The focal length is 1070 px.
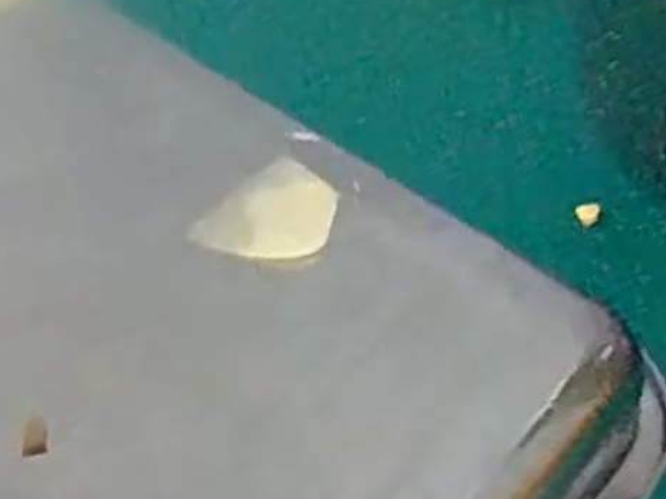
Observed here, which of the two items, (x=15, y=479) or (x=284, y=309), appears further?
(x=284, y=309)

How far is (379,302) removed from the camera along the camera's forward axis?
328 millimetres

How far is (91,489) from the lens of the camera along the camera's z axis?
277 mm

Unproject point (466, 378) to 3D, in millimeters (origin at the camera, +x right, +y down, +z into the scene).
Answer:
(37, 37, 314)

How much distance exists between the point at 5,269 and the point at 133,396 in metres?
0.06

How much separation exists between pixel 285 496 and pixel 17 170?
142 millimetres

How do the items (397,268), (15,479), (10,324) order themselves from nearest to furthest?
(15,479) → (10,324) → (397,268)

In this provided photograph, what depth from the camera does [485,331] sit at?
0.33 meters

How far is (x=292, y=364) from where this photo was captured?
0.31 metres

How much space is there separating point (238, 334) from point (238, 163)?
0.217 feet

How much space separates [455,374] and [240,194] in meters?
0.09

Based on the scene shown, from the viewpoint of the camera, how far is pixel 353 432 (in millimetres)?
296

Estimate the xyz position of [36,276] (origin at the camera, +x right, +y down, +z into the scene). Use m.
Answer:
(-0.090, 0.008, 0.319)

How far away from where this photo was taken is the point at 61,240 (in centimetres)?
32.8

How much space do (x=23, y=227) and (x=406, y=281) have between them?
0.396 feet

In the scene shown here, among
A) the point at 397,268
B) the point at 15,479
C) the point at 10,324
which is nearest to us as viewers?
the point at 15,479

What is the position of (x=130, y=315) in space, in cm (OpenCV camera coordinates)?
(-6.0, 2.0, 31.4)

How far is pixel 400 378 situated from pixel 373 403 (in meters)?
0.01

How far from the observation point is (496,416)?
0.31 m

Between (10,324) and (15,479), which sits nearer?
(15,479)

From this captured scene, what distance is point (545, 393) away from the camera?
1.036ft

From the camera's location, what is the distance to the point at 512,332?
330mm

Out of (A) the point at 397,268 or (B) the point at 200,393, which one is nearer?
(B) the point at 200,393
